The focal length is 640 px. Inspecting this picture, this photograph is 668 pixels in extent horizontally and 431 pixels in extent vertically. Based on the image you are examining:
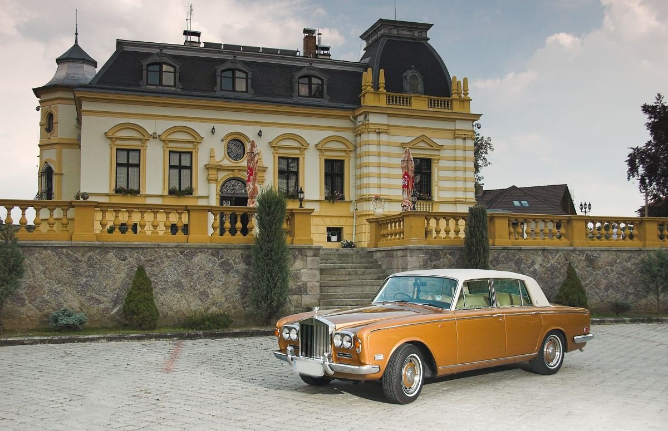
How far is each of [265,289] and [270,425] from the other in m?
8.60

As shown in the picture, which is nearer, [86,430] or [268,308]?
[86,430]

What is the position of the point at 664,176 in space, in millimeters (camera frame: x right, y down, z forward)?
(15580, -1861, 30281)

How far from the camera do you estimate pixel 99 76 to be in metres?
24.6

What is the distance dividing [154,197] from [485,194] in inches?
1756

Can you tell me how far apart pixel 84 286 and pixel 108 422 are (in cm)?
825

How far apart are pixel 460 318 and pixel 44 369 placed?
20.8ft

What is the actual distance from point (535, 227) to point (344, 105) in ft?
36.5

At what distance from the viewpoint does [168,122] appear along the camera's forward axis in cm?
2489

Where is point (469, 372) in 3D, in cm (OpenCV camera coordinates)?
(202, 234, 959)

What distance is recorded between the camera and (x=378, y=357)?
7359 mm

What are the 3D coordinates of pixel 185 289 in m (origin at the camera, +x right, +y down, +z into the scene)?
(-3.48, 1.74, 15.09)

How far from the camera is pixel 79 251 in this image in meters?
14.4

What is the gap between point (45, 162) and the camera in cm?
2755

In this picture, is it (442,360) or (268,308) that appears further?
(268,308)

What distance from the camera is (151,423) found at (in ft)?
22.0

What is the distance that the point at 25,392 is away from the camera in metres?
8.23

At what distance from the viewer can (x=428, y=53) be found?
2912cm

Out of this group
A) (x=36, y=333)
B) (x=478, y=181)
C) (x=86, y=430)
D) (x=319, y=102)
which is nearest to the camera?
(x=86, y=430)

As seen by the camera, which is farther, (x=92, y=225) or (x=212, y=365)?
(x=92, y=225)

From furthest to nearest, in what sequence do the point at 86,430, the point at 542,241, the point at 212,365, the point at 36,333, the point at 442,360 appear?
the point at 542,241 → the point at 36,333 → the point at 212,365 → the point at 442,360 → the point at 86,430

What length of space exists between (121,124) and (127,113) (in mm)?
496

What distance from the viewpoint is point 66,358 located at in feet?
35.7
